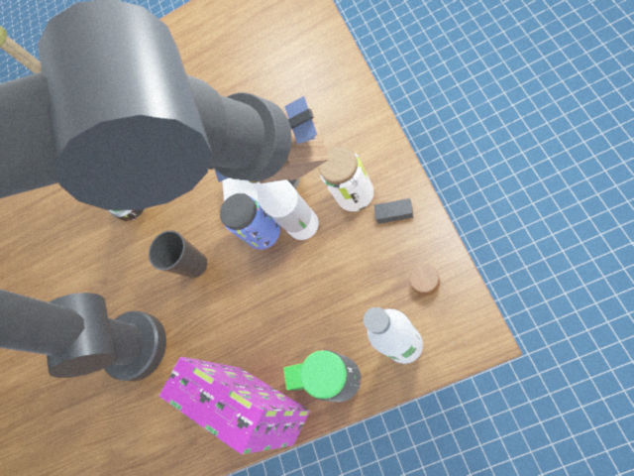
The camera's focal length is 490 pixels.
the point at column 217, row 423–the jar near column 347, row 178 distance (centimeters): 41
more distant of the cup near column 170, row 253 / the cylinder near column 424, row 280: cup
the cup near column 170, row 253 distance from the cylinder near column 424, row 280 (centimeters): 47
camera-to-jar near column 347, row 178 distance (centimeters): 77
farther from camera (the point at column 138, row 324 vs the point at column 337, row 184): point at column 138, row 324
